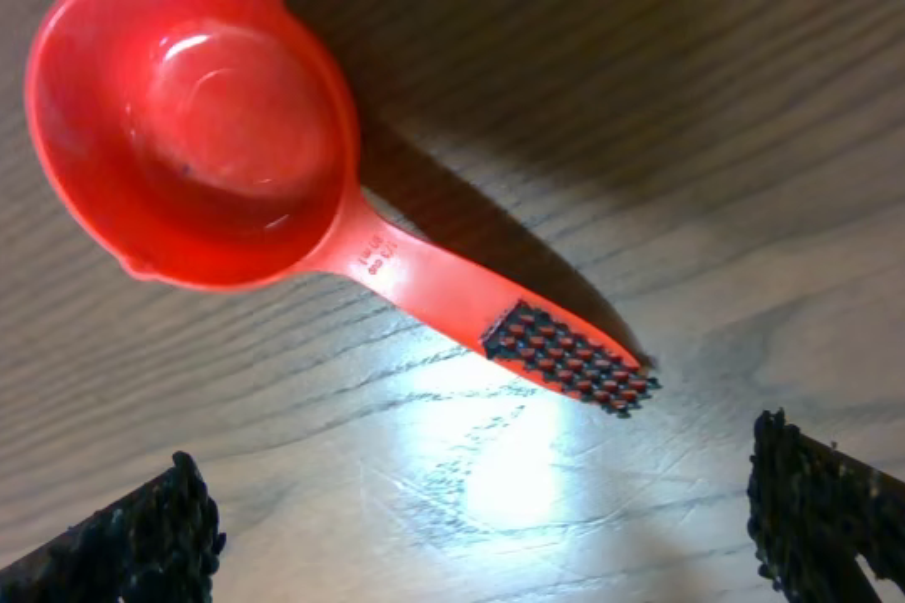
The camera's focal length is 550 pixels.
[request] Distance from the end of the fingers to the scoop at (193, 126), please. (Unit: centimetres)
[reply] 10.9
